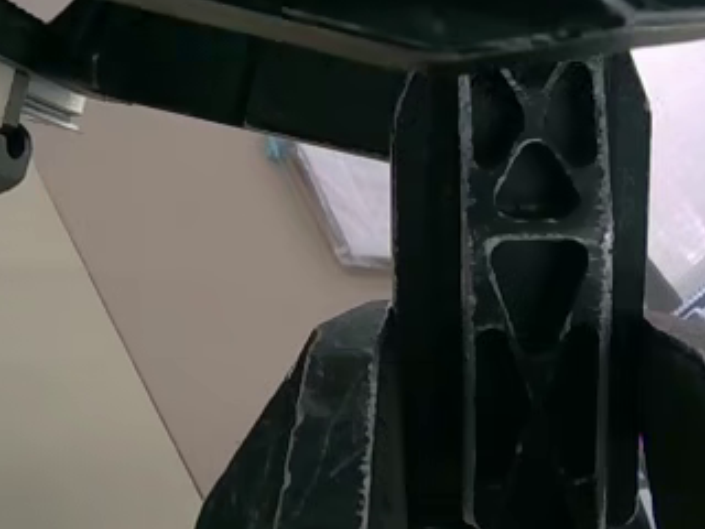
Prompt: Find how much deeper point 307,258 is than point 228,497 in this image. Reply in plain English.
Response: Close to 41.2 centimeters.

Prompt: How far is it from point 228,497 over to point 106,395? Reply in plain English.
Response: Close to 28.0 centimeters.

Prompt: Estimate depth: point 690,384. Reply in plain English.
Response: 7.5 centimeters, roughly.

